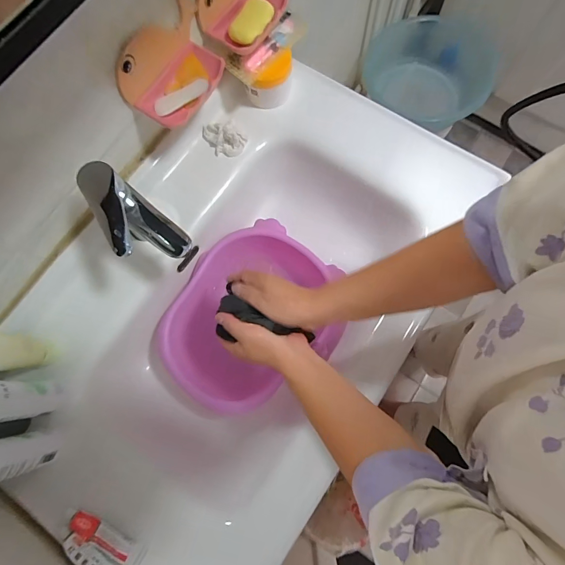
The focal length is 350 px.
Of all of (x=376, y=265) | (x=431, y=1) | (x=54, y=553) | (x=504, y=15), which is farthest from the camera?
(x=431, y=1)

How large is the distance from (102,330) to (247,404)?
0.826ft

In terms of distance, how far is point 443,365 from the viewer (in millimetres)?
766

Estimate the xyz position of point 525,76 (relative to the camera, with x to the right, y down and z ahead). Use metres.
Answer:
(0.745, -0.632, 1.059)

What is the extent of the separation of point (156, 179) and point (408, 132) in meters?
0.415

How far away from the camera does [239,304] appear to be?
1.429 feet

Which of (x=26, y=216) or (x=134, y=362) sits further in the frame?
(x=134, y=362)

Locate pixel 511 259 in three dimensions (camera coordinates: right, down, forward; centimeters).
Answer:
(19.9, -2.0, 30.0)

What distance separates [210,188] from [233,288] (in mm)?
233

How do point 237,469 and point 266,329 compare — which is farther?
point 237,469

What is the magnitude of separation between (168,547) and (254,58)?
27.12 inches

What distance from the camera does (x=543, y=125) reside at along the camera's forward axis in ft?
3.847

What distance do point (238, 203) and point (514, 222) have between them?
1.384 ft

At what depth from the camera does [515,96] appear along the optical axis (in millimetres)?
1125

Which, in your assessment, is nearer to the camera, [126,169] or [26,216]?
[26,216]

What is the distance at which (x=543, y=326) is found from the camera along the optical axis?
9.60 inches

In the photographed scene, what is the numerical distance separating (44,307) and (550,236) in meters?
0.579

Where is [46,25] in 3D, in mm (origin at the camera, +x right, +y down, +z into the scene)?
(-155, -169, 228)

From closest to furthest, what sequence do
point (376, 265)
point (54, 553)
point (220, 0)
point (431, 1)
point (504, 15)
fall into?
point (376, 265)
point (54, 553)
point (220, 0)
point (504, 15)
point (431, 1)

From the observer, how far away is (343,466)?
1.082 ft

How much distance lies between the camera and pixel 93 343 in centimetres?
52.7

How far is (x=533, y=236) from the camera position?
0.275m

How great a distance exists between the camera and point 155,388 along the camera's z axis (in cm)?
56.2
